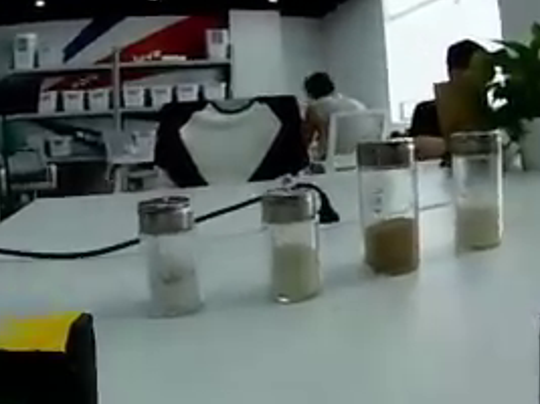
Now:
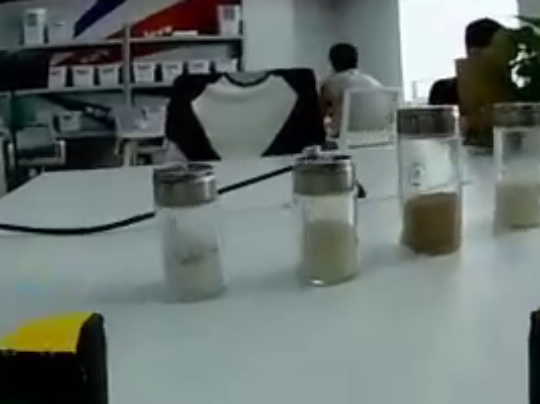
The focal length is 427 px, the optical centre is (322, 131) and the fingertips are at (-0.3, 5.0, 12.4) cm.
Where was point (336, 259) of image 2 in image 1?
[301, 279]
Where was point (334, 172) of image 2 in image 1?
[296, 203]
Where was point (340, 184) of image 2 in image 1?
[302, 214]
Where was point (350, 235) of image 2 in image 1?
[313, 258]
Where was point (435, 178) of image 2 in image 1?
[397, 204]
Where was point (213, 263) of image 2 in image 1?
[191, 283]
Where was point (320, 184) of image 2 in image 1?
[285, 214]
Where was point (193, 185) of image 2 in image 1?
[173, 216]
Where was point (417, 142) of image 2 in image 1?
[378, 172]
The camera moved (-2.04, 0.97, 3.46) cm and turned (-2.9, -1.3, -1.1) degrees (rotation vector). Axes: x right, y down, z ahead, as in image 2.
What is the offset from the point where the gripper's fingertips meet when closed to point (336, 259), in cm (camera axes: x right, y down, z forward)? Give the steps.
Match in image 1: (301, 279)
Lens distortion: small
Without the rotation = (301, 279) rotated by (2.9, 1.3, 1.1) degrees = (308, 255)
Shift in x = 308 - 336 = -28 px
Pixels from centre = 308 - 322 = -14 px
Depth = (focal length * move right - pixels from centre * move ahead) / shift = (427 * (-2.04) - (-14) * 3.46) / (-28) = (-871.08 - (-48.44)) / (-28) = -822.64 / (-28) = 29.4 cm
Right of the camera: about 1.0 cm
Down from the camera: about 9.1 cm
Offset = (right, down, depth) - fingertips = (1.0, 9.1, 29.4) - (-0.3, 5.0, 12.4) = (1.3, 4.1, 17.0) cm
Between the fingers? no
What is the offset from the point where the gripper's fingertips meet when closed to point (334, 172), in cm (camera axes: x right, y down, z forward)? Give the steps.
Match in image 1: (296, 203)
Lens distortion: small
Without the rotation = (296, 203) rotated by (2.9, 1.3, 1.1) degrees = (305, 180)
Shift in x = 305 - 334 = -29 px
Pixels from centre = 305 - 322 = -17 px
Depth = (focal length * move right - pixels from centre * move ahead) / shift = (427 * (-2.04) - (-17) * 3.46) / (-29) = (-871.08 - (-58.82)) / (-29) = -812.26 / (-29) = 28.0 cm
Right of the camera = (x - centre x) * depth / focal length = (334 - 322) * 28.0 / 427 = 0.8 cm
Down from the camera = (y - centre y) * depth / focal length = (172 - 131) * 28.0 / 427 = 2.7 cm
Offset = (right, down, depth) - fingertips = (0.8, 2.7, 28.0) - (-0.3, 5.0, 12.4) = (1.1, -2.3, 15.6) cm
Between the fingers? no
